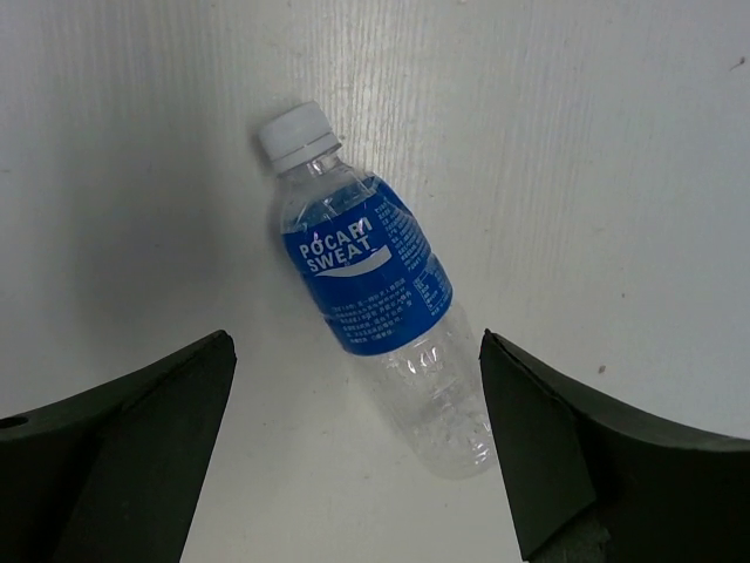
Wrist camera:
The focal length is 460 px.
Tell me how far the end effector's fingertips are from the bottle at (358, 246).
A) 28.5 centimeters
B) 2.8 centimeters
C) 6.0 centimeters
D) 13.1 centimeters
C

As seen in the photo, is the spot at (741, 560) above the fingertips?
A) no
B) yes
A

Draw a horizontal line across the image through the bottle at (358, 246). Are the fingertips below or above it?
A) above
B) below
B

